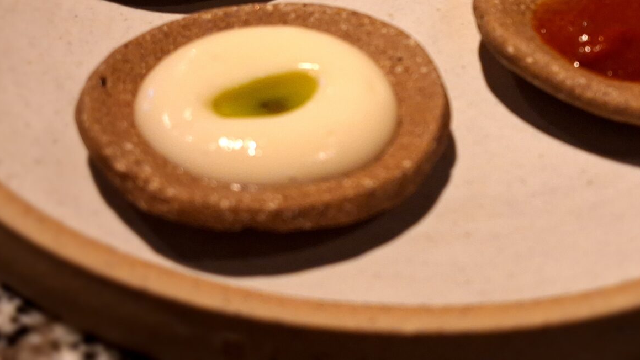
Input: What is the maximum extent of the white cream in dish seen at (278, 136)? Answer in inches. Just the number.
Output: 2.6
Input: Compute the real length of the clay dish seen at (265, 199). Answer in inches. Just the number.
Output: 3.5
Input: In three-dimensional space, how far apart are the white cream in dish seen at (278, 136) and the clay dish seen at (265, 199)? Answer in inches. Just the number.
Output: 0.9
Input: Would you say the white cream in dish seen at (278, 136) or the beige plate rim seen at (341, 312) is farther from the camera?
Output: white cream in dish
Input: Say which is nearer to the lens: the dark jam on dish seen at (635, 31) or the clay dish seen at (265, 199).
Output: clay dish
